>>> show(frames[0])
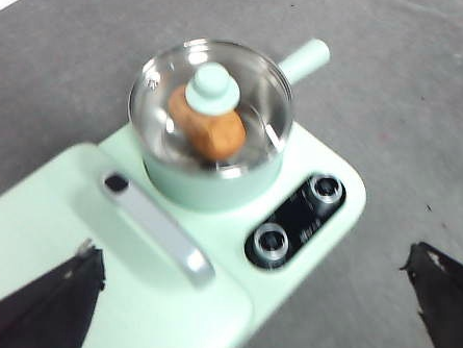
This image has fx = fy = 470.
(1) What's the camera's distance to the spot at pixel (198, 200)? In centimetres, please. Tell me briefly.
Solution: Depth: 46.8cm.
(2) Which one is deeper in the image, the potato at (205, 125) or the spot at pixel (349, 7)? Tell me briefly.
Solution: Looks like the spot at pixel (349, 7).
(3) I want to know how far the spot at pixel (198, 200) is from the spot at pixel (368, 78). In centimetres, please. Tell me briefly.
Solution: I'd say 33.0cm.
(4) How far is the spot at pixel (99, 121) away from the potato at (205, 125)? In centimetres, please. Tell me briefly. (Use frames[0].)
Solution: Roughly 22.1cm in a straight line.
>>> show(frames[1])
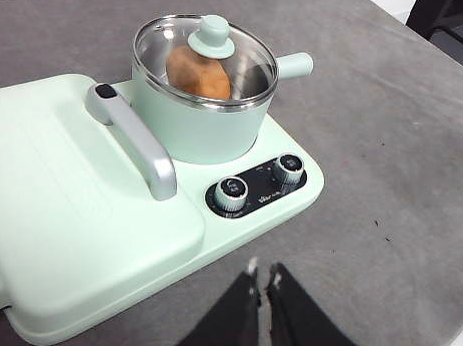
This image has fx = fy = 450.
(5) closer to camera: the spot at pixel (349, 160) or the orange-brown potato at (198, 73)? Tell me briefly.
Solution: The orange-brown potato at (198, 73) is the nearer one.
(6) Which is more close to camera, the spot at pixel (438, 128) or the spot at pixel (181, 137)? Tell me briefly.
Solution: Should be the spot at pixel (181, 137).
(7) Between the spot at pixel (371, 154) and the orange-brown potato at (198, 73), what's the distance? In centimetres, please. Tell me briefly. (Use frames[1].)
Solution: It's about 31.9cm.
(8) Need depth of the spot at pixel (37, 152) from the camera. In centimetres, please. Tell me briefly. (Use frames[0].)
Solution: About 58.7cm.
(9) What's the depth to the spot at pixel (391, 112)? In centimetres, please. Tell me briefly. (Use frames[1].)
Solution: Roughly 75.3cm from the viewpoint.
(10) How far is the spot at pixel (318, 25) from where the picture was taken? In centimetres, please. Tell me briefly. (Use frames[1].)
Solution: Somewhere near 90.5cm.
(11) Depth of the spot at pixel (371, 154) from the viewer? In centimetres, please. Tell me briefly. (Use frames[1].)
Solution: Looks like 67.1cm.
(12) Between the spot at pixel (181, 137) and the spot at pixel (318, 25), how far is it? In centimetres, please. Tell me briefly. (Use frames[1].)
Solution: Just about 55.2cm.
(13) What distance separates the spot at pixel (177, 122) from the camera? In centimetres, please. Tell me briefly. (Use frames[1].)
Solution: 46.2cm from the camera.
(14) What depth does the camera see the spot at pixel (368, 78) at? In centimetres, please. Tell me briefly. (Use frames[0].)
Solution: Depth: 65.0cm.
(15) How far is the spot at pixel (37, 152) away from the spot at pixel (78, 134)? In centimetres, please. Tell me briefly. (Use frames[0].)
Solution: About 5.2cm, straight-line.
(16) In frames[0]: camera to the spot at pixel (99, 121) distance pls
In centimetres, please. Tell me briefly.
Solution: It's about 60.9cm away.
